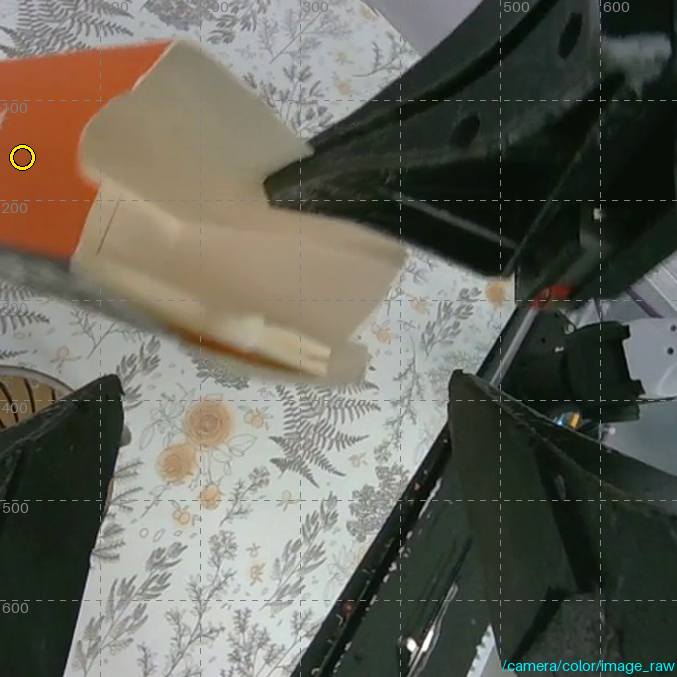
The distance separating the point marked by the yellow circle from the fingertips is 0.087 m.
